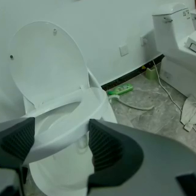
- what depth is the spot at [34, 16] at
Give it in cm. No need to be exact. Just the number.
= 35
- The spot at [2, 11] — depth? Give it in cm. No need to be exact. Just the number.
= 20
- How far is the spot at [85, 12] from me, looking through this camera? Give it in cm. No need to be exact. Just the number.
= 47
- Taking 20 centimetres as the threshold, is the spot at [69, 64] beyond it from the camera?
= Yep
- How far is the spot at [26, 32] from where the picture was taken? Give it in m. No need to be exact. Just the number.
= 0.24
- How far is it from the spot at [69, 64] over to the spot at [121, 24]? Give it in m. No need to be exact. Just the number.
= 0.62
